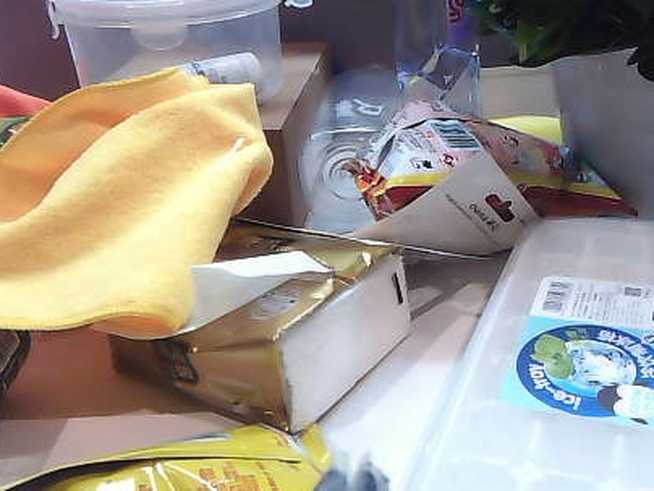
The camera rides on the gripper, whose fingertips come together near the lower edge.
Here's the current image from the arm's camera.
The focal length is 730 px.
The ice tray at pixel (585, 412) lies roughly nine inches from the fingertips.
